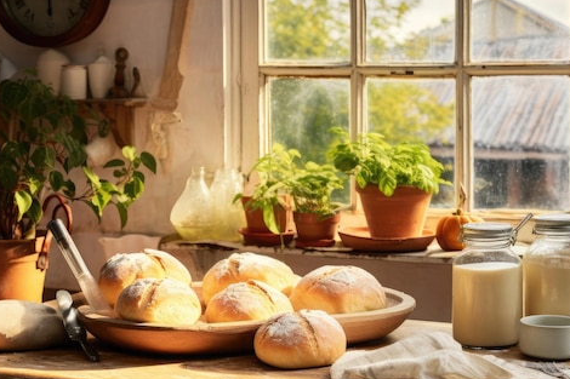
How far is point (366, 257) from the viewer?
3153 millimetres

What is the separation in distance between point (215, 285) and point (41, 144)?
1326 mm

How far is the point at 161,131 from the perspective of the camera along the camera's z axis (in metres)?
3.54

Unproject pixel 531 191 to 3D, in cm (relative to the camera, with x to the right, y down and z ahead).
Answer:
(73, 1, 321)

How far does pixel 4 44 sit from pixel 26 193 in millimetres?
768

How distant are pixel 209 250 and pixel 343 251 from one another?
438 millimetres

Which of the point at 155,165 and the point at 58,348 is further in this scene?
the point at 155,165

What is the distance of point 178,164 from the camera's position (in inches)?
140

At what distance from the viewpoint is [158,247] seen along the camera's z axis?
3498 mm

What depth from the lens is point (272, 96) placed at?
11.6ft

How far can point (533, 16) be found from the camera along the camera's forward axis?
3154 millimetres

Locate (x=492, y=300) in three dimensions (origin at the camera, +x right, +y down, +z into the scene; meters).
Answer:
(0.38, 0.21, 2.01)

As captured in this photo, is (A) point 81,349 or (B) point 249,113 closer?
(A) point 81,349

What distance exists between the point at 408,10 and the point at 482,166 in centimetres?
52

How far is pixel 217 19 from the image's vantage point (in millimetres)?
3440

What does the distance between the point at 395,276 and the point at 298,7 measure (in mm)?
902

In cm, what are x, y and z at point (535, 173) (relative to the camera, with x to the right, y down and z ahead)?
(74, -5, 320)

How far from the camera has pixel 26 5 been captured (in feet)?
12.1

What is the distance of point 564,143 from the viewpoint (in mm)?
3163

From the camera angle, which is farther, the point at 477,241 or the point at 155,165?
the point at 155,165

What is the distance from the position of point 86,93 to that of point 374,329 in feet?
5.90
